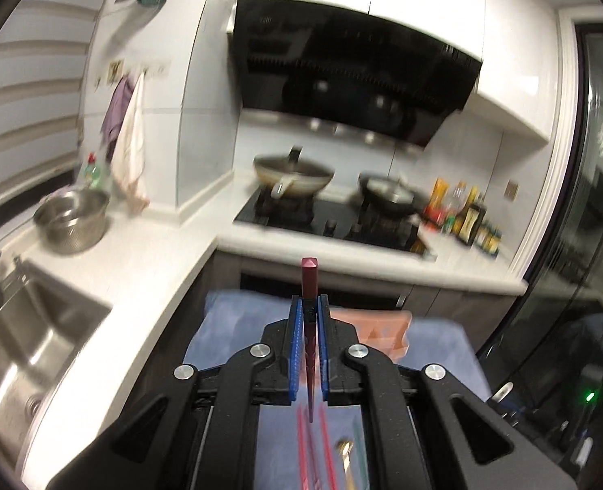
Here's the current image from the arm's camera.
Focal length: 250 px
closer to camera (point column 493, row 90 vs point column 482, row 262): Point column 493, row 90.
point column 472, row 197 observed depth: 40 in.
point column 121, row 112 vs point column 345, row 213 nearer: Point column 121, row 112.
